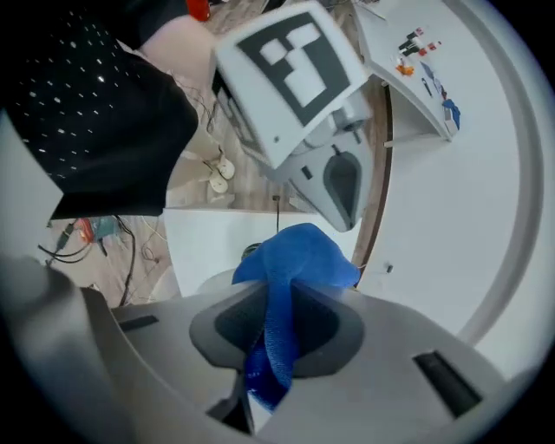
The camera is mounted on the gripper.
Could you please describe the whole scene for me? A wide, fisheye-style view shows a gripper with dark fingertips pinching a blue cloth, while a second gripper with a square black-and-white marker is close by. A person in dark clothing with small white specks is at the upper left, near cables on the floor. White surfaces are around them, and a few small colourful items lie on one at the upper right.
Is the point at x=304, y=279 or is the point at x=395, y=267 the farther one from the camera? The point at x=395, y=267.
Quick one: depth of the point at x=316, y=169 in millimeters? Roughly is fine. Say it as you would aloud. One hundred seven millimetres.
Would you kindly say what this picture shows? A gripper holds a piece of blue cloth above a white surface, with another gripper bearing a black-and-white marker nearby.
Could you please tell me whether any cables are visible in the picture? Yes, there are cables.
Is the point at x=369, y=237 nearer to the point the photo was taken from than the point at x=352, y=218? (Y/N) N.
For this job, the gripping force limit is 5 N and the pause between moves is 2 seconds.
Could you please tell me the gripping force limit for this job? The gripping force limit is 5 N.
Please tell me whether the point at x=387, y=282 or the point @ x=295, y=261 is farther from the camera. The point at x=387, y=282.
